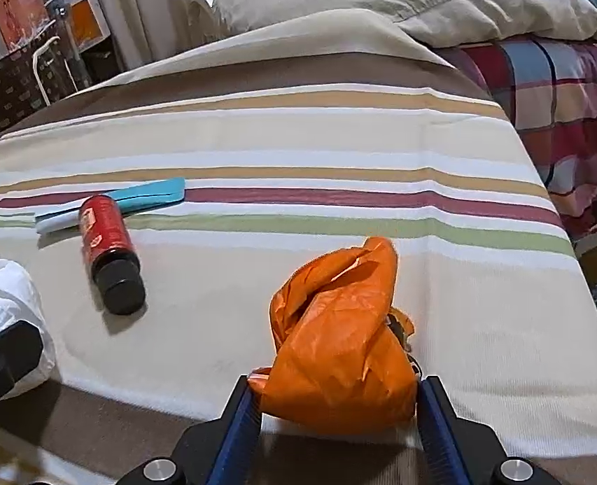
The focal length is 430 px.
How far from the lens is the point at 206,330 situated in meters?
0.161

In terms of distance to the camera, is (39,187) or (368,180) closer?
(368,180)

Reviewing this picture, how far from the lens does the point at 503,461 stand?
0.070 metres

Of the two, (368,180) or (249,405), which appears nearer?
(249,405)

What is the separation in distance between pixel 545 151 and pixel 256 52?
39.7 cm

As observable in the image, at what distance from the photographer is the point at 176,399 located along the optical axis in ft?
0.459

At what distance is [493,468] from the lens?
69mm

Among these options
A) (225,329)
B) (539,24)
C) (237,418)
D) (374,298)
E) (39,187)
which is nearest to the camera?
(237,418)

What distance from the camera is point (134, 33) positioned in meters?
1.663

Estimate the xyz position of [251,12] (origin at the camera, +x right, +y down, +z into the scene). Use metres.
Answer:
(-0.065, -0.292, 0.490)

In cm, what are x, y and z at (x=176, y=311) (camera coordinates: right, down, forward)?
(-5.0, 2.7, 17.1)

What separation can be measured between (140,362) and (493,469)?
130 millimetres

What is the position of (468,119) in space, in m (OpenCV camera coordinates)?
(0.106, -0.080, 0.252)

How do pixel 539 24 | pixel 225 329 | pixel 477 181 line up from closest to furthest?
pixel 225 329
pixel 477 181
pixel 539 24

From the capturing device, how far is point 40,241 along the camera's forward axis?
226mm

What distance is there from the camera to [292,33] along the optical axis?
311 mm

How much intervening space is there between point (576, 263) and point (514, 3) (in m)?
0.376

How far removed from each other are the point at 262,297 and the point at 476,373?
8.6cm

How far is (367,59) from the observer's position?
0.987 feet

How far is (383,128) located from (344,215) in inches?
3.28

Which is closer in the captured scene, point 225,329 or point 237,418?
point 237,418

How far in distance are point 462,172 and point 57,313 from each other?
0.699 feet

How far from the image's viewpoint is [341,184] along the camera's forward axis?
21.5cm
